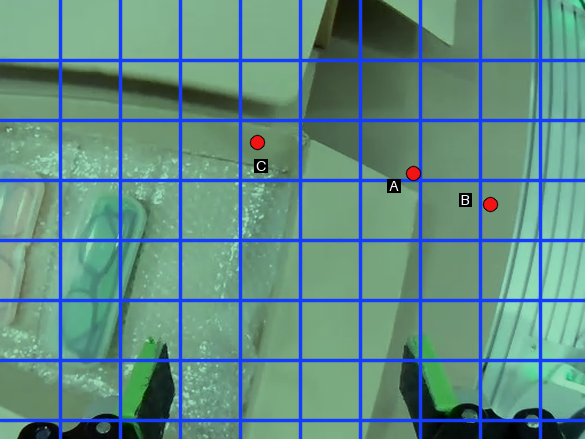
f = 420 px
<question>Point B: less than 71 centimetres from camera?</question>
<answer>yes</answer>
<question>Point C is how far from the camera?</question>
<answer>33.5 centimetres</answer>
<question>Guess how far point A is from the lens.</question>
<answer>37.9 centimetres</answer>
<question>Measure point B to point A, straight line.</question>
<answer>8.5 centimetres</answer>
